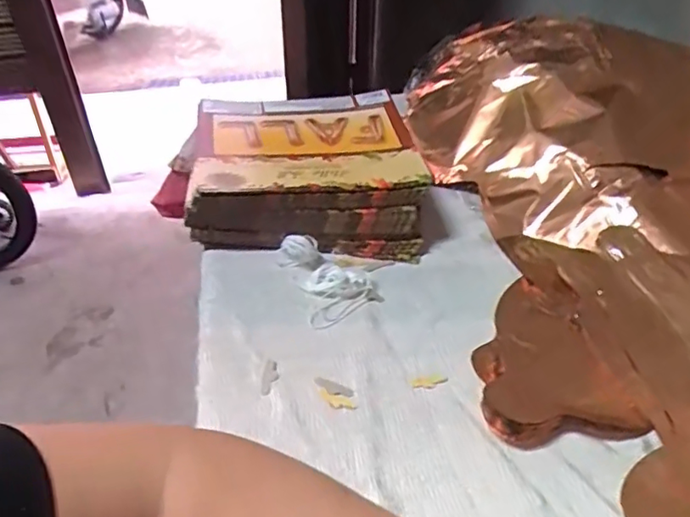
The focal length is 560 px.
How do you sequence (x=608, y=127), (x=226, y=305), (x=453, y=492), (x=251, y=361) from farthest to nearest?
1. (x=608, y=127)
2. (x=226, y=305)
3. (x=251, y=361)
4. (x=453, y=492)

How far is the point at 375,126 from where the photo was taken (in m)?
0.53

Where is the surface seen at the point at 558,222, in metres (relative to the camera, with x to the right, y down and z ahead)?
(0.194, -0.033, 0.515)

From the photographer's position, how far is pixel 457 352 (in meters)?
0.43

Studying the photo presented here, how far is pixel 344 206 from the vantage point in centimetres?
47.0

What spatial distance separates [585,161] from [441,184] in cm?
13.2

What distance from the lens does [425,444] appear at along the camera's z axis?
0.37 m

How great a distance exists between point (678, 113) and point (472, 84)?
0.20 m

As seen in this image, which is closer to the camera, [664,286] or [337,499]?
[337,499]

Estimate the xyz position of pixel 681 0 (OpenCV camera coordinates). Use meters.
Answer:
(0.387, -0.298, 0.660)

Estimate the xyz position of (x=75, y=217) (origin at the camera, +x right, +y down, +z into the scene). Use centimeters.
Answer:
(-84.2, -12.9, 172.4)

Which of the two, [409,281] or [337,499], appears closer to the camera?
[337,499]

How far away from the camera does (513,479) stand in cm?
35.7

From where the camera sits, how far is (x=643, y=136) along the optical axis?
541mm

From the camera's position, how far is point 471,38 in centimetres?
63.1

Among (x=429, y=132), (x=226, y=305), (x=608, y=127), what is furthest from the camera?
(x=429, y=132)

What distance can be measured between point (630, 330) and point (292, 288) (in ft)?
0.86

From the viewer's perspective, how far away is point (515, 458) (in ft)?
1.21

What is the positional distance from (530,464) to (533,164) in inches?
11.28

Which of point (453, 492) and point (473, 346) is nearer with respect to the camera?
point (453, 492)

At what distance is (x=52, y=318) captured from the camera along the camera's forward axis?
150.4 cm

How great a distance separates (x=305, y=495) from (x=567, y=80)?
1.533 ft

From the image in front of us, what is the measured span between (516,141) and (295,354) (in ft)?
1.01
